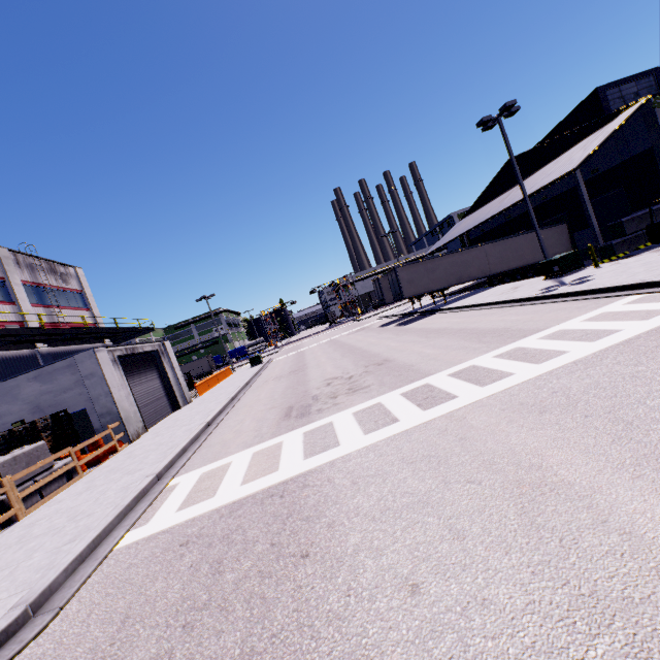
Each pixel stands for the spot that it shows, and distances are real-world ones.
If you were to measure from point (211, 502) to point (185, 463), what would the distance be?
3984 millimetres

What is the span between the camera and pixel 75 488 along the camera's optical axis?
10953 millimetres

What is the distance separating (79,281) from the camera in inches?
1203

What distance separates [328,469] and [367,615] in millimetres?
3155

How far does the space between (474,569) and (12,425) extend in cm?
2036

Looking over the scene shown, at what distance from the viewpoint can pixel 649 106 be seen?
64.4 feet

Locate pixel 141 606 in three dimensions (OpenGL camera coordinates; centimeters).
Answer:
(-243, -357, -426)

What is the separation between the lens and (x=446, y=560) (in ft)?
10.7

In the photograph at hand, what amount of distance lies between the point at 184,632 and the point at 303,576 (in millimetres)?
1385

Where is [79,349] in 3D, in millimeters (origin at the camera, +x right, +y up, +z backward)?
(-20710, -1580, -27328)

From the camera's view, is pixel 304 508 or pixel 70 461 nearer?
pixel 304 508

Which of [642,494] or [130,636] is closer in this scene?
[642,494]

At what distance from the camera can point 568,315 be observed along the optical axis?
10.6m

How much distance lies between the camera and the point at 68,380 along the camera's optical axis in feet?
51.5

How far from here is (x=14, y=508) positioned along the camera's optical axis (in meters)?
9.45

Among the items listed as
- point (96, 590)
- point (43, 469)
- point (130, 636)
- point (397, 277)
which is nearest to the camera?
point (130, 636)

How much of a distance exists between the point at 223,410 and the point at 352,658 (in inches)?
590

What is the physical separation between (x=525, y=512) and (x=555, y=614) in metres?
1.12

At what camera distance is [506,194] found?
101 feet

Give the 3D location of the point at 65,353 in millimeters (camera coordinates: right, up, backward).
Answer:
(-20477, -1796, -25547)

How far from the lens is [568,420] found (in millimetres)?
4848

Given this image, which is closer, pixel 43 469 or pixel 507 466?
pixel 507 466

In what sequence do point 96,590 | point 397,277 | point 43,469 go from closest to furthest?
1. point 96,590
2. point 43,469
3. point 397,277
